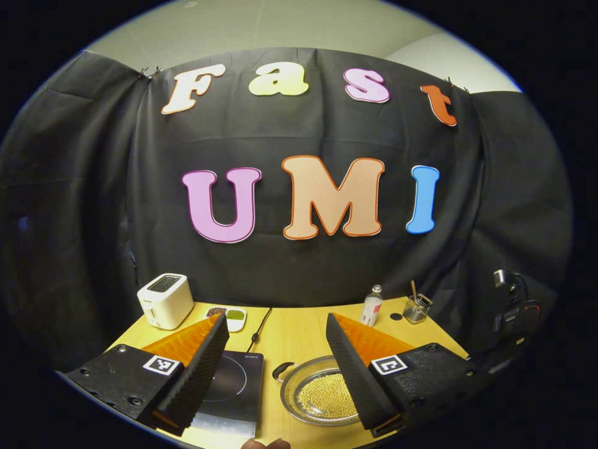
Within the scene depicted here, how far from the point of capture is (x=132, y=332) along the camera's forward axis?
1.294 ft

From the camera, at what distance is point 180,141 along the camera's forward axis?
1.935ft

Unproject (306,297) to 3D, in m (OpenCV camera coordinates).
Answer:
(0.033, 0.319, 0.721)

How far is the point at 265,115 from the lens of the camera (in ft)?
1.923

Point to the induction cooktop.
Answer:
(230, 390)

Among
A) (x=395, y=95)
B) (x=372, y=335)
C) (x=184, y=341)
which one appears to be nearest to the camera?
(x=184, y=341)

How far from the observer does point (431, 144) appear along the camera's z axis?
605mm

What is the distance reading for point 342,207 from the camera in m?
0.637

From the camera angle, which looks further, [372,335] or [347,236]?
[347,236]

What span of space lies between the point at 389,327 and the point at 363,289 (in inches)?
8.50

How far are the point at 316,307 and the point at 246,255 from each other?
1.201 feet

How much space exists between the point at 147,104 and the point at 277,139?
68.5cm

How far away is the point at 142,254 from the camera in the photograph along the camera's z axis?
0.635 m

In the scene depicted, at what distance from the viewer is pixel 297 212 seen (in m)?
0.633

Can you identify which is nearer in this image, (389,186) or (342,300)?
(389,186)

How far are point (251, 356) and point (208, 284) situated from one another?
39.7cm

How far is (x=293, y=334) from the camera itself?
54.9cm

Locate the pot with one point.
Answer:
(319, 396)

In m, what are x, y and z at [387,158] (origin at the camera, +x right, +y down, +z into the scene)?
(0.314, -0.261, 0.616)
